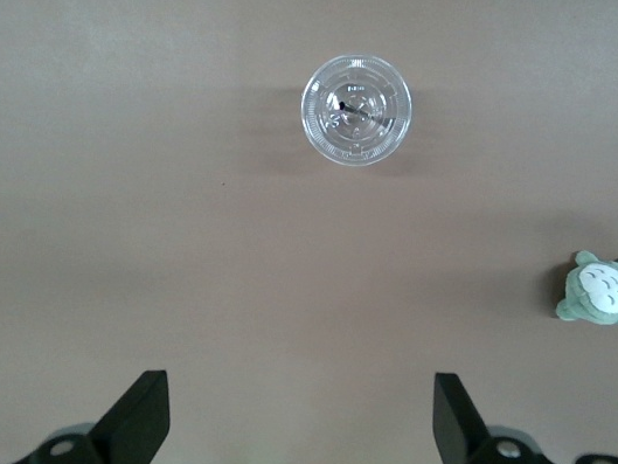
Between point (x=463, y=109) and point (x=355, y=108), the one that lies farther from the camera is point (x=463, y=109).
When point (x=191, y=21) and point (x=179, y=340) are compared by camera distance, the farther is point (x=179, y=340).
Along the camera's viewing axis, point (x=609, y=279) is 51.4 cm out.
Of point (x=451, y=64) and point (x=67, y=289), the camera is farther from point (x=67, y=289).
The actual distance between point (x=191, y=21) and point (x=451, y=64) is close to 30.7 cm.
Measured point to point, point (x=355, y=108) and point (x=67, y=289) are 46.8 cm apart.
